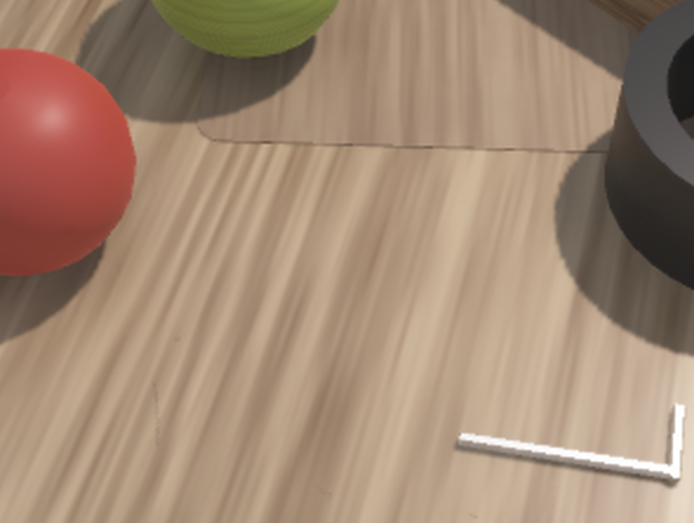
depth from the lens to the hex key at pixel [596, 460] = 39.3 cm
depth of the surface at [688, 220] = 41.1 cm
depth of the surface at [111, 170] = 41.5 cm
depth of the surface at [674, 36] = 43.8 cm
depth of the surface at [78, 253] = 42.4 cm
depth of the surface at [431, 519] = 38.8 cm
